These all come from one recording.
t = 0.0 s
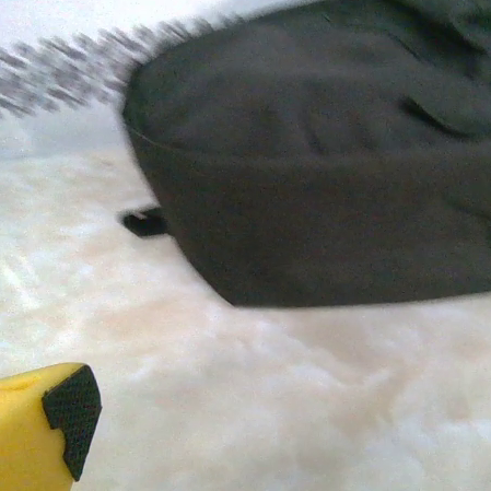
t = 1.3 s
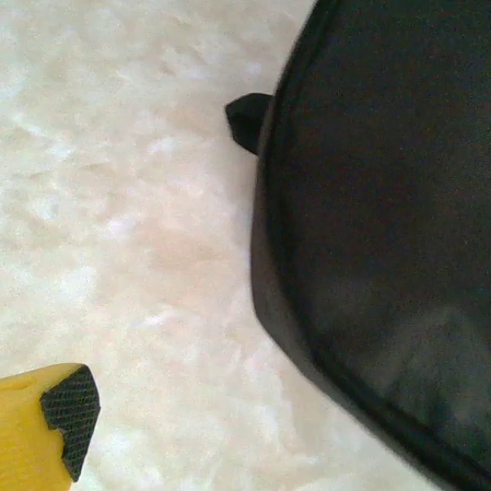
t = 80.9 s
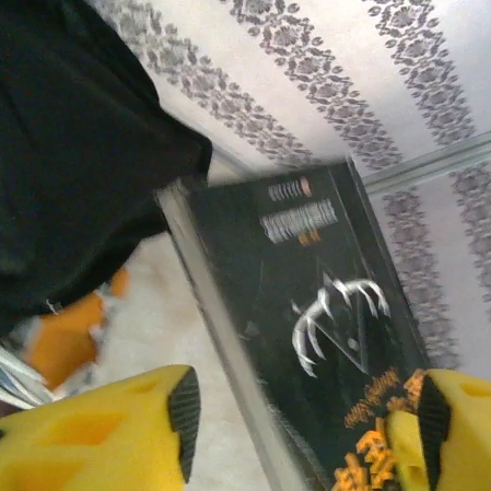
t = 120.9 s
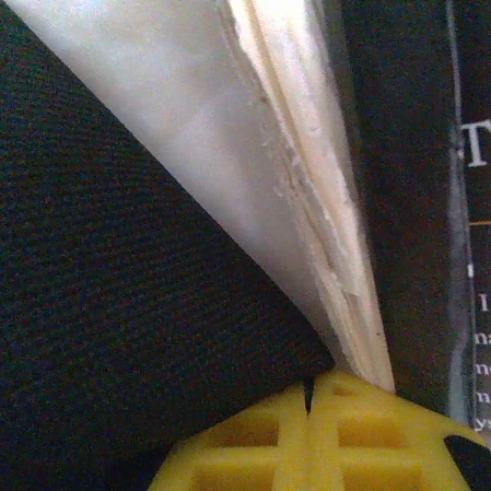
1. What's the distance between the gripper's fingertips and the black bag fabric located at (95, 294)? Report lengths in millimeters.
53 millimeters
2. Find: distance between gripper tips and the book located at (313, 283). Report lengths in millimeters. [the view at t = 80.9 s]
128 millimeters
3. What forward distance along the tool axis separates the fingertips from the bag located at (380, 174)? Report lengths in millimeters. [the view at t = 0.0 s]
95 millimeters
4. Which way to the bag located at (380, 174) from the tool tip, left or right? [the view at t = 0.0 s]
right
